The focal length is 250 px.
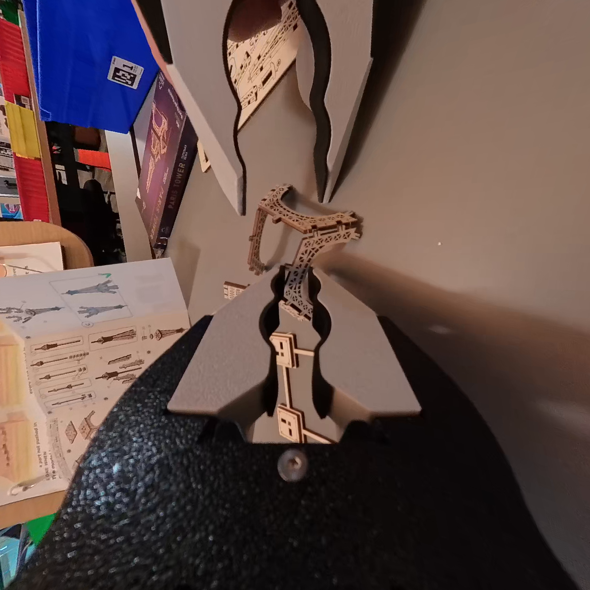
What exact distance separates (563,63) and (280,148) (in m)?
0.136

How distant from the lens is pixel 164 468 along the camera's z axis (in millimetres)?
49

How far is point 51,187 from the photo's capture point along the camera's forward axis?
1261 mm

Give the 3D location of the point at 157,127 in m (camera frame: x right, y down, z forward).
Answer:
(-0.152, -0.185, 0.273)

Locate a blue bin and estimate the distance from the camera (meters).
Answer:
(83, 64), 0.269 meters

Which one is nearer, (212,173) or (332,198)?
(332,198)

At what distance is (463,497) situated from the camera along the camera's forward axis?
0.046 m

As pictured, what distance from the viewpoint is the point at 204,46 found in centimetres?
8.9

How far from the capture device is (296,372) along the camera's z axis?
0.185 m

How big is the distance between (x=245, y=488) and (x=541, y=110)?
14.2 cm

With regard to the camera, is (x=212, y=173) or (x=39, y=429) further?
(x=39, y=429)

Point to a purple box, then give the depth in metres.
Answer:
(166, 178), 0.272 metres

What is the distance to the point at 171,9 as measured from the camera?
82 mm

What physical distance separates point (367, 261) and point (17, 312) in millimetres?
328

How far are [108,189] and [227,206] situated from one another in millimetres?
4266

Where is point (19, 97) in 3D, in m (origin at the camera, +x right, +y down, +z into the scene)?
(-1.564, -1.118, 1.403)

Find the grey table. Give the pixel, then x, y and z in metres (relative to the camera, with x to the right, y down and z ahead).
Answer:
(447, 159), at (0.065, -0.057, 0.105)

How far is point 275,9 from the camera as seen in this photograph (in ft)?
0.413

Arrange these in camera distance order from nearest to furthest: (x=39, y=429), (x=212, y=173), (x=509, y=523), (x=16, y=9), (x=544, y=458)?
1. (x=509, y=523)
2. (x=544, y=458)
3. (x=212, y=173)
4. (x=39, y=429)
5. (x=16, y=9)

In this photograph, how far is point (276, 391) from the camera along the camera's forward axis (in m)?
0.080
